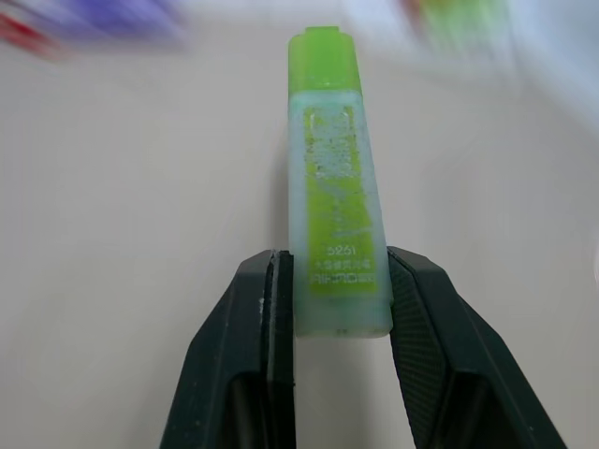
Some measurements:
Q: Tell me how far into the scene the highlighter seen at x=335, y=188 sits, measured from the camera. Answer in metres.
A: 0.097 m
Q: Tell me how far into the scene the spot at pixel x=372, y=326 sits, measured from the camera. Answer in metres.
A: 0.079 m
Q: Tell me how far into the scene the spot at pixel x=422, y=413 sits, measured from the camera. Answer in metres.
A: 0.067 m
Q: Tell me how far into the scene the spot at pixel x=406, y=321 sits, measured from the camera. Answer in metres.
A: 0.075 m
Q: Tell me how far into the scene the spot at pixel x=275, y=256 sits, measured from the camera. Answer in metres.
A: 0.087 m
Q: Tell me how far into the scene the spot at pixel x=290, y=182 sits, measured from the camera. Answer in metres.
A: 0.103 m
